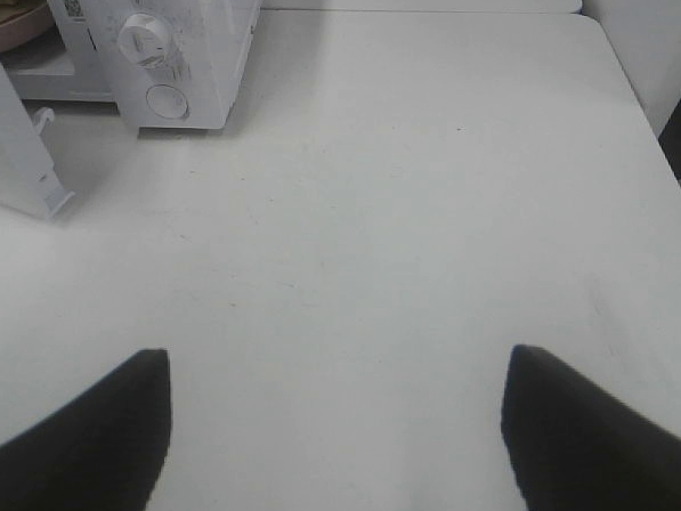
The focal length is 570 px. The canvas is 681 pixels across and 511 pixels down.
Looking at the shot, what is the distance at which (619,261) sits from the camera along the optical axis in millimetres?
443

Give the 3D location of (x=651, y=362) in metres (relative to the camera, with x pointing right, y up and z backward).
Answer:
(0.208, -0.071, -0.388)

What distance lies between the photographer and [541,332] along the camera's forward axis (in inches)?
15.80

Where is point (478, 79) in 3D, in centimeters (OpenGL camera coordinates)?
(14.5, 18.5, -59.6)

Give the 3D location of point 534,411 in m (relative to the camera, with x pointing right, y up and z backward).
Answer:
(0.036, -0.029, -0.106)

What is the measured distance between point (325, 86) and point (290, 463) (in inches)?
15.21

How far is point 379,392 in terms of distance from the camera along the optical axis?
0.373 m

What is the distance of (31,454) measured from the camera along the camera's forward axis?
78 millimetres

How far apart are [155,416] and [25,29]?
0.533 meters

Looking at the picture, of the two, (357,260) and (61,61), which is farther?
(61,61)

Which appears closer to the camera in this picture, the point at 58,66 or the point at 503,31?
the point at 58,66

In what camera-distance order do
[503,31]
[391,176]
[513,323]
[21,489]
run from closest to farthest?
[21,489] < [513,323] < [391,176] < [503,31]

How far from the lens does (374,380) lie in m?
0.378

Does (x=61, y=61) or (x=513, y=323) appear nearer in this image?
(x=513, y=323)

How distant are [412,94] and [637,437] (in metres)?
0.533

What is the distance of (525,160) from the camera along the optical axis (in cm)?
51.6

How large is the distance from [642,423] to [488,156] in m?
0.457

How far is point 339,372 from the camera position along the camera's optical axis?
1.252ft

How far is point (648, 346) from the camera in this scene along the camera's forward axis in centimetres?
39.6

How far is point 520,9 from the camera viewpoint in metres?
0.683

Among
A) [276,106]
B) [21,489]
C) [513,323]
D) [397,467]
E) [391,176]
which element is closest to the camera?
[21,489]

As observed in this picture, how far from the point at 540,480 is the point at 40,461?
82 mm

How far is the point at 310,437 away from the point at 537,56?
19.10 inches
